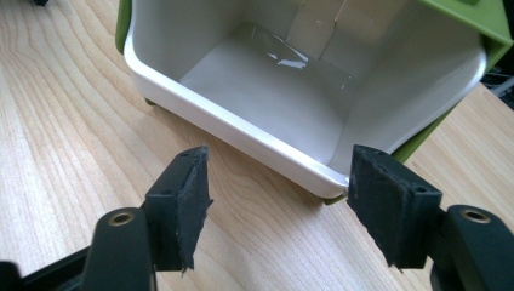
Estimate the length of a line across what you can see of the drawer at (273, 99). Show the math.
Actual size ~ 14.6 cm
Edge pixels: (148, 99), (461, 99)
Size in the image = 461 - 148 = 313 px
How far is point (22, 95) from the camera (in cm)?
17.1
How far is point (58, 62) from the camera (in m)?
0.19
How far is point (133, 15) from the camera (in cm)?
12.6
